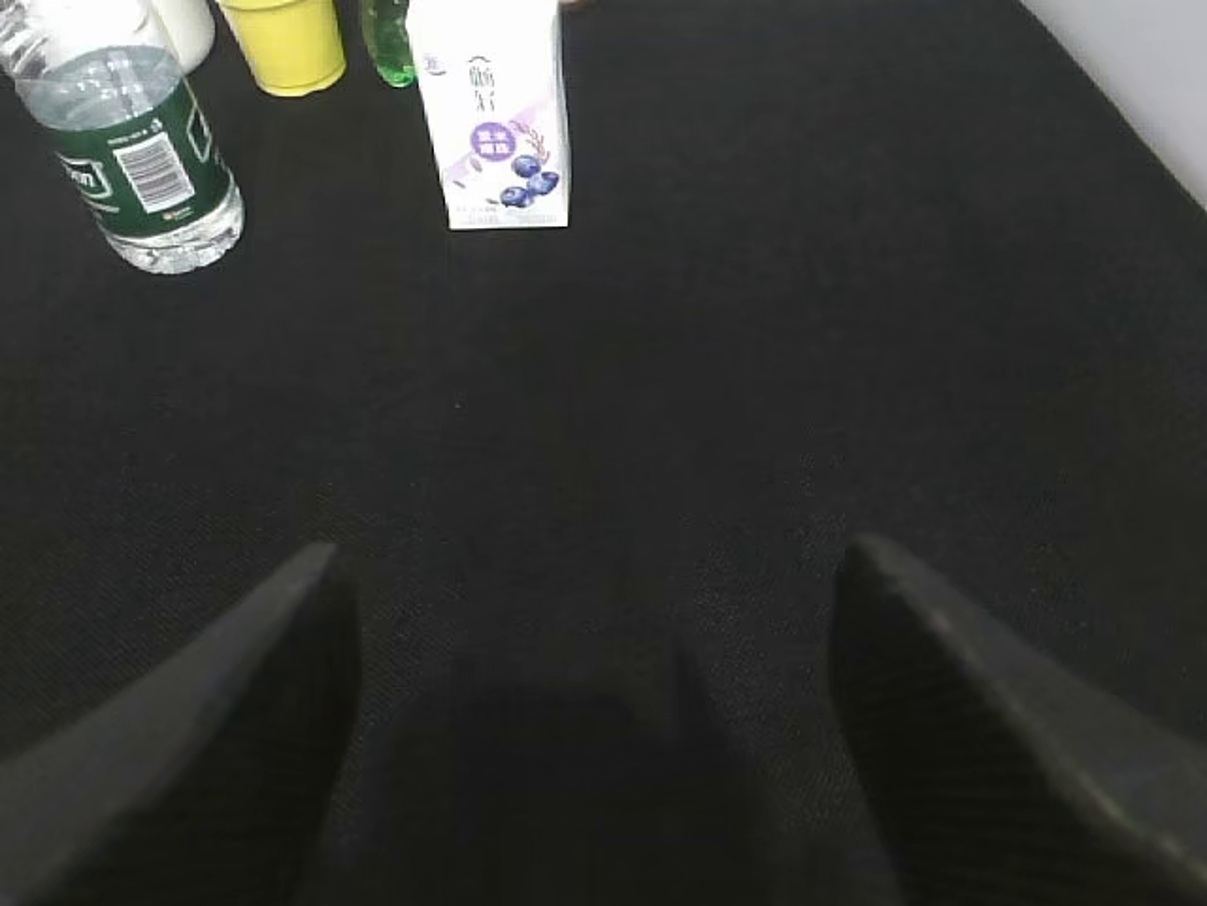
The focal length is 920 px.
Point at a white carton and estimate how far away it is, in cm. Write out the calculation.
Position in the image: (495, 117)
Edge pixels: (424, 116), (566, 111)
Span in pixels = sqrt((566 - 424)**2 + (116 - 111)**2) = 142 px
Actual span ~ 5.4 cm
Distance from the camera = focal length * actual span / span in pixels = 920 * 5.4 / 142 = 35.0 cm
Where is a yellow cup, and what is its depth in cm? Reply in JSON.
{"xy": [289, 42], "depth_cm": 44.3}
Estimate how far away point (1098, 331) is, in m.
0.34
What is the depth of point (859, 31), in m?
0.46
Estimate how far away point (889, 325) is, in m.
0.35
